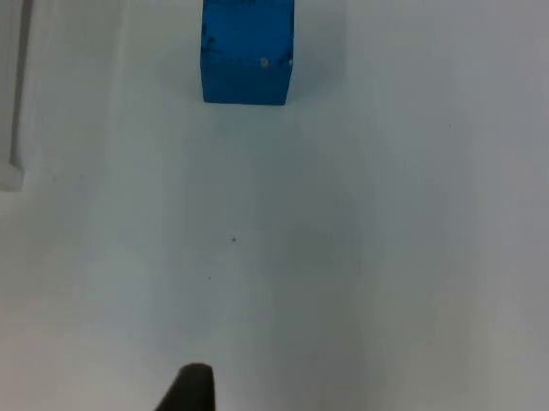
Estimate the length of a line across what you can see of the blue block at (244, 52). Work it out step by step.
Physical span: about 4.9 cm
Opposite edges: (200, 52), (292, 52)
Apparent span = 292 - 200 = 92 px
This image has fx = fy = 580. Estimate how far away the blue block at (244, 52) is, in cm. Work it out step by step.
Distance from the camera = focal length * physical span / apparent span = 580 * 4.9 / 92 = 30.9 cm
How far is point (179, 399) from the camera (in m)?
0.100
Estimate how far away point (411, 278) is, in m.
0.344
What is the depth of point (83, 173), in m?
0.353
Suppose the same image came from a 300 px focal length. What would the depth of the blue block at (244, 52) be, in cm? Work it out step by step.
Distance from the camera = focal length * physical span / apparent span = 300 * 4.9 / 92 = 16.0 cm
